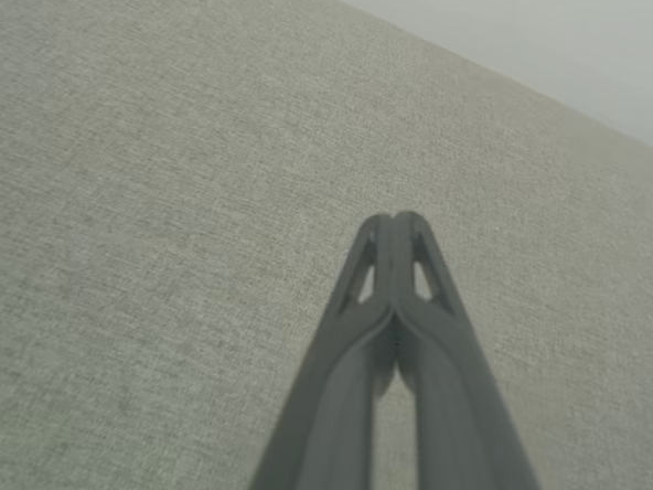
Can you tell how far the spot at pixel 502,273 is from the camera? Roughly 26.2 centimeters from the viewpoint.
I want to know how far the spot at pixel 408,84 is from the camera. Around 36.3 centimeters.
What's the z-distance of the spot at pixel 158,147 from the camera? 25.0 centimeters from the camera.
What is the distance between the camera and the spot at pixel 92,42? It's roughly 28.5 centimeters from the lens.
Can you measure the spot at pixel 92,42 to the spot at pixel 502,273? It comes to 23.7 centimeters.
